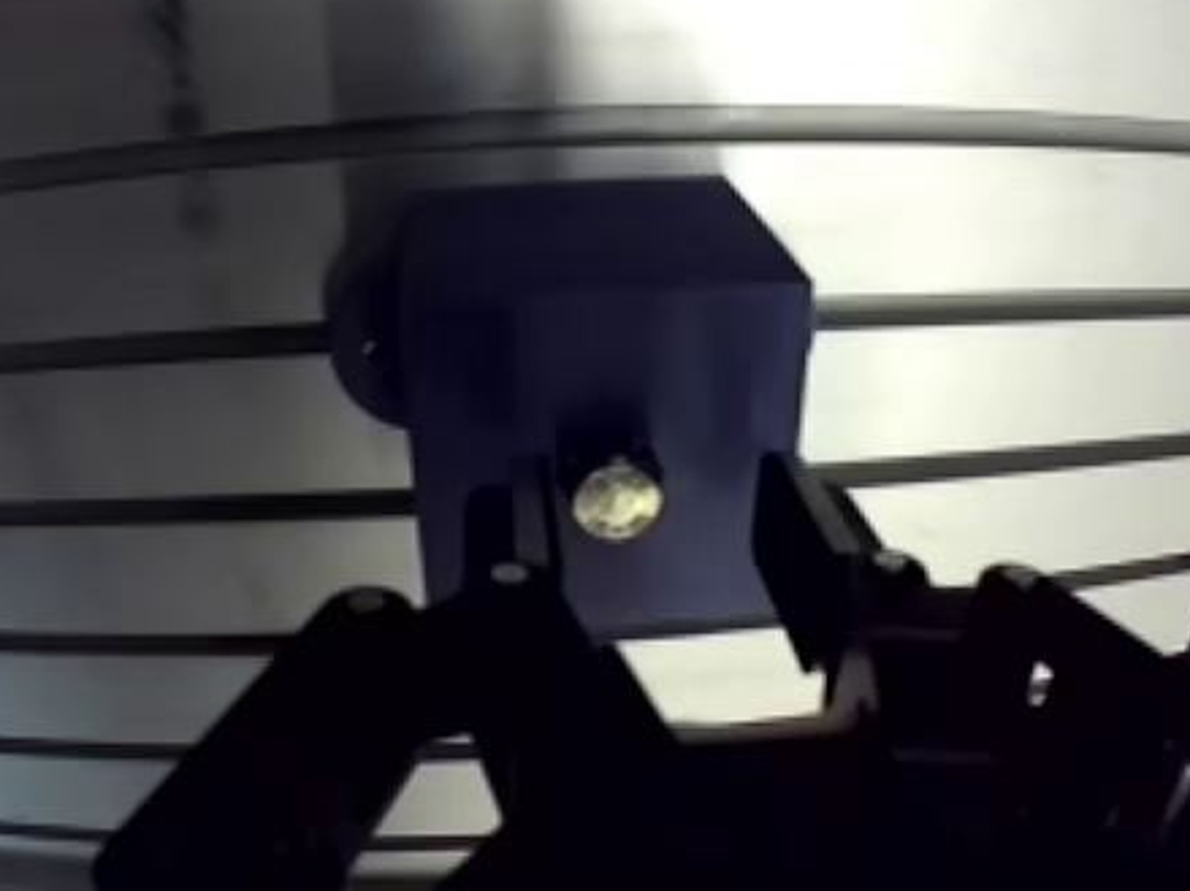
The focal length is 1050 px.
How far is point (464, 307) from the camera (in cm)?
17.8
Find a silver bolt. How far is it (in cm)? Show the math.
Position in the image: (616, 507)
Edge pixels: (587, 532), (646, 473)
Apparent size = √((646 - 587)² + (532 - 473)²) = 83 px
True size ≈ 1.6 cm
Distance from the camera = focal length × true size / apparent size = 1050 × 1.6 / 83 = 20.2 cm
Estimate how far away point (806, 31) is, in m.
0.223
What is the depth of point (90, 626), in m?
0.303
